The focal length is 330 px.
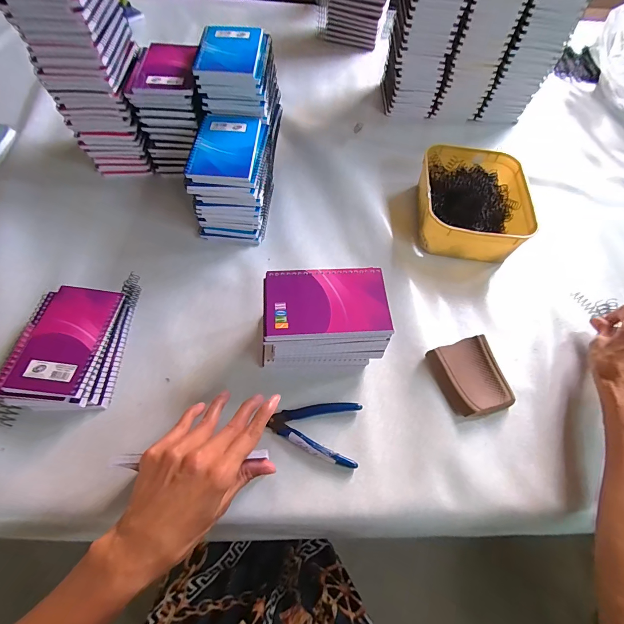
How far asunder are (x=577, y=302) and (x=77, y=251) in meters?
0.736

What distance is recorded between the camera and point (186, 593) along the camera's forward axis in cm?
40.5

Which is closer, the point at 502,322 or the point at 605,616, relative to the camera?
the point at 605,616

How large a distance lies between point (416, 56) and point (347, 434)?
0.685 metres

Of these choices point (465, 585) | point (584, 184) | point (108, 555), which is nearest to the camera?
point (108, 555)

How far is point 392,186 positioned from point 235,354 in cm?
40.1

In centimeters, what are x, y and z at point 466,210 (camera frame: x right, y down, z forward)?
(24.1, -15.8, 52.1)

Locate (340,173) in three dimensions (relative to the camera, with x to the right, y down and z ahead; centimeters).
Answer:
(5.4, -25.9, 62.5)

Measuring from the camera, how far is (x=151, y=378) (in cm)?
40.5

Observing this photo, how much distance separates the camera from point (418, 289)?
0.493m

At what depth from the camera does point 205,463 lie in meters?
0.262

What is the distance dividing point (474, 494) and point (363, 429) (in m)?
0.131

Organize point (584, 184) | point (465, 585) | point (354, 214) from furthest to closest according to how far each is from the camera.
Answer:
point (465, 585) → point (584, 184) → point (354, 214)

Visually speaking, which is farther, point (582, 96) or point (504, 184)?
point (582, 96)

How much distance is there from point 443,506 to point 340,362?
188 mm

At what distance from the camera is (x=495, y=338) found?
1.512ft

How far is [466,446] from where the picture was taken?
37.4 centimetres

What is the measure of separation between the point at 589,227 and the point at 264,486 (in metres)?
0.671

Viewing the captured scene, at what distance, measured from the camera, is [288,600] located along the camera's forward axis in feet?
1.377

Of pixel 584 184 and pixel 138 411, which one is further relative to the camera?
pixel 584 184

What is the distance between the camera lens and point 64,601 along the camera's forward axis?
0.232 metres

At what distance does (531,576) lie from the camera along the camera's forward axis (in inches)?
39.41

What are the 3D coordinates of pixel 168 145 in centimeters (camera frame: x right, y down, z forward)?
(-24.4, -28.2, 56.7)
